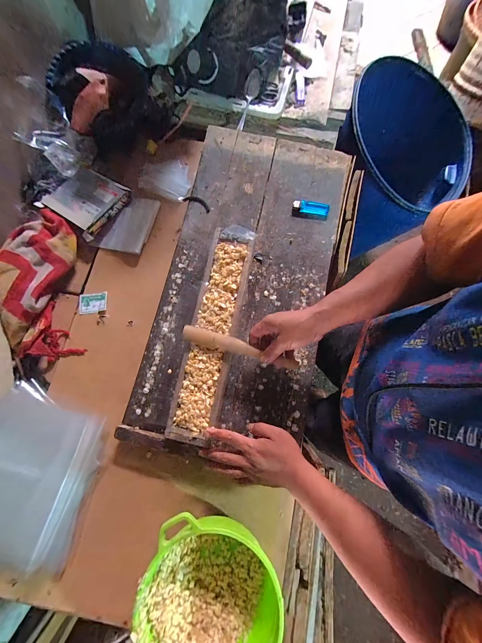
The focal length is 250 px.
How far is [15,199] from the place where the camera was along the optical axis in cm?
54.8

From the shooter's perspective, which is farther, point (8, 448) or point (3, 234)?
point (3, 234)

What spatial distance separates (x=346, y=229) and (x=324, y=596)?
0.808 m

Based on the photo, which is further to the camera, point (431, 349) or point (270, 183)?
point (270, 183)

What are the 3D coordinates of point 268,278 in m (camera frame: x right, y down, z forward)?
(0.060, -0.095, 0.543)

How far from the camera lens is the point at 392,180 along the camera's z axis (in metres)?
1.116

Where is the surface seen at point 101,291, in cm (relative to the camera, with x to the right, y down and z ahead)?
(-31.8, -6.7, 56.3)

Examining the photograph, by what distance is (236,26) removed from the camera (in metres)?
0.589

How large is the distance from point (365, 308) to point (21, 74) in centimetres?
81.4

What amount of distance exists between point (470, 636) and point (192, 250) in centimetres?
62.7

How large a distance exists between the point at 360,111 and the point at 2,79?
3.452 feet

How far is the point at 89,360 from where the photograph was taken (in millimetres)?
537

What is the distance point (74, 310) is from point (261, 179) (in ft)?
1.749

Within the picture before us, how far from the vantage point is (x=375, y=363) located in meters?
0.378

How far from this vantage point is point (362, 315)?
1.284ft

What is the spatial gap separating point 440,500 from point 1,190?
880 mm

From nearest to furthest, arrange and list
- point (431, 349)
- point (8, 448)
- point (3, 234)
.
1. point (431, 349)
2. point (8, 448)
3. point (3, 234)

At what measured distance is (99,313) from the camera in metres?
0.552

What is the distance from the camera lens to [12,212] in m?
0.552

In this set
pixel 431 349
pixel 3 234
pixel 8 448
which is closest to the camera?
pixel 431 349

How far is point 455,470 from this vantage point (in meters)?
0.219

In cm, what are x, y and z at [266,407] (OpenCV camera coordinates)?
(5.0, 17.1, 48.8)

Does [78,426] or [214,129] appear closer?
[78,426]
